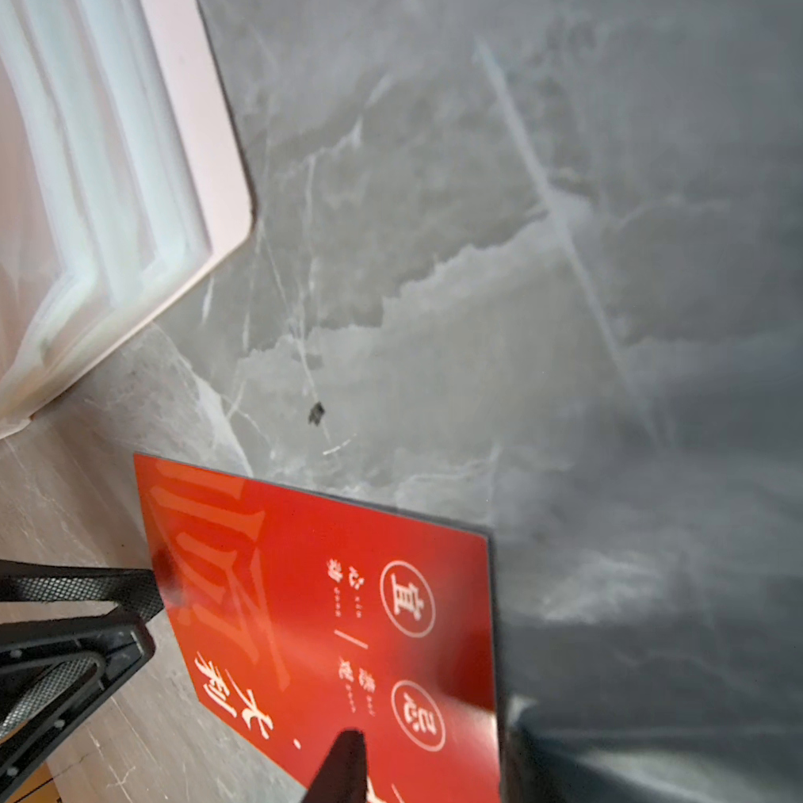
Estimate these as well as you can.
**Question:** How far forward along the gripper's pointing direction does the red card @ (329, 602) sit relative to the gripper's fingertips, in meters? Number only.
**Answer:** 0.034

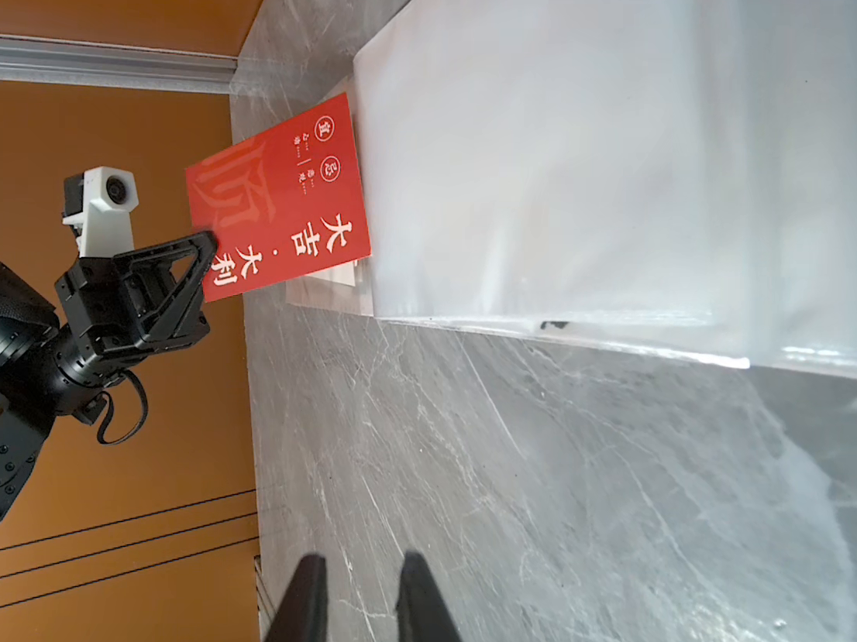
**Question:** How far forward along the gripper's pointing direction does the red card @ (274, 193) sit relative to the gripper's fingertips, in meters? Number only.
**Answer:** 0.264

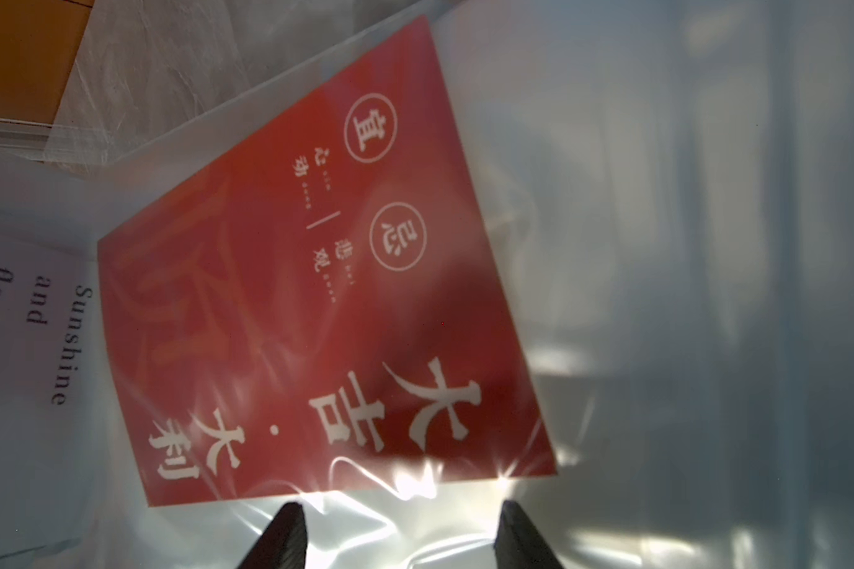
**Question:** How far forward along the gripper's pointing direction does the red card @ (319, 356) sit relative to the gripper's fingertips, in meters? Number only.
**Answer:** 0.040

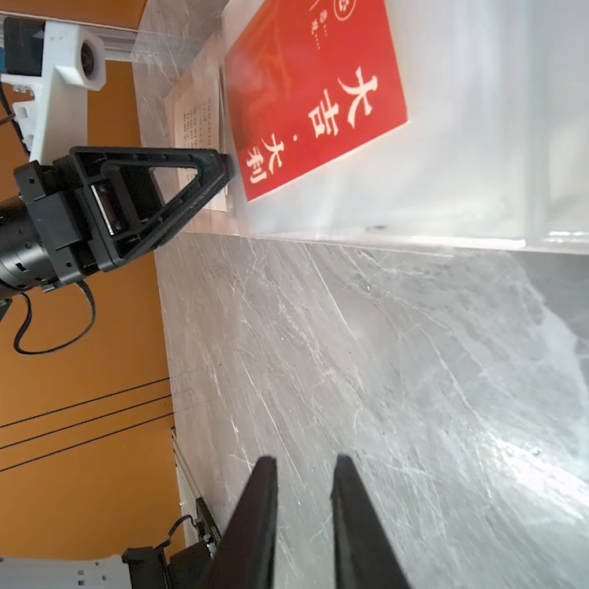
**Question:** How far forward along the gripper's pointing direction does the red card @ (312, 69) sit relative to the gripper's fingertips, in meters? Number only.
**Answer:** 0.144

